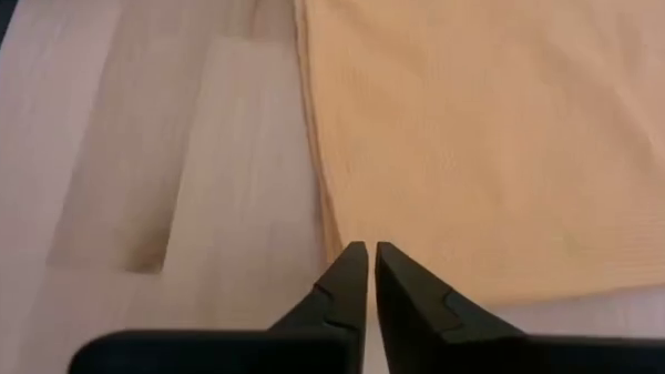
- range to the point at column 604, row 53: 26.9 cm.
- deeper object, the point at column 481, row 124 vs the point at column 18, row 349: The point at column 481, row 124.
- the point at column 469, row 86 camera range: 23.1 cm.
